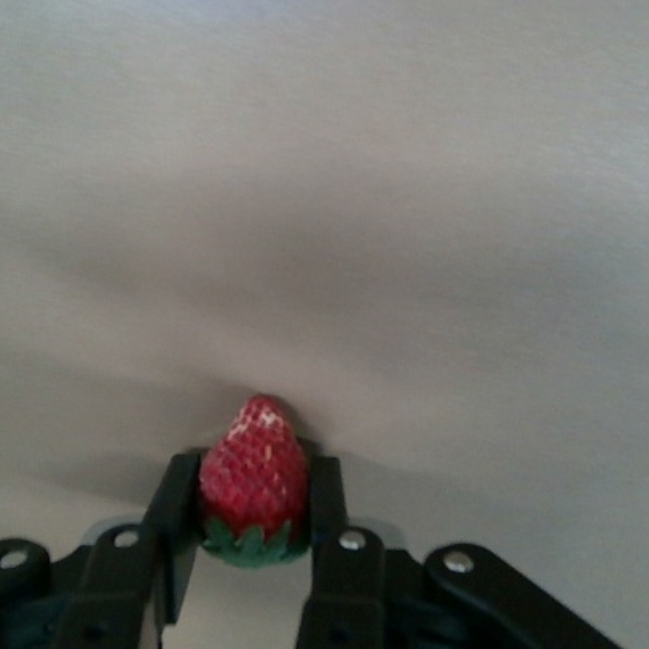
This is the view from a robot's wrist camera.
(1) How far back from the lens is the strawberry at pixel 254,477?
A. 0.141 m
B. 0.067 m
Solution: A
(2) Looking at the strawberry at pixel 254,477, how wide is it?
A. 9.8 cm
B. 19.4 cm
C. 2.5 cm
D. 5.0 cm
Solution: C
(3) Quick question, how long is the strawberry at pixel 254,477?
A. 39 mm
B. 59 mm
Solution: A
